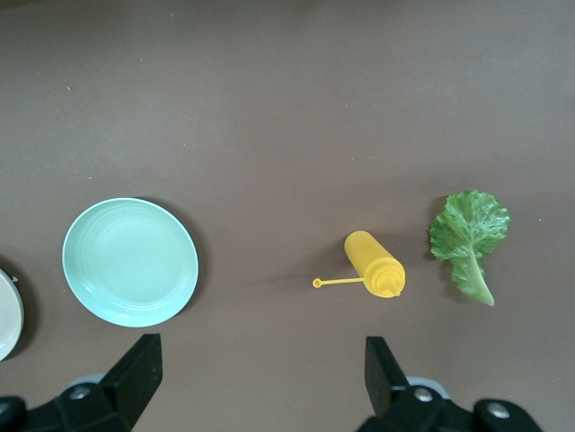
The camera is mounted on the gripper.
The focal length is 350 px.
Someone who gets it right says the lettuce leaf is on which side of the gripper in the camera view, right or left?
Right.
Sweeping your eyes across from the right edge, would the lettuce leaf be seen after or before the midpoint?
Before.
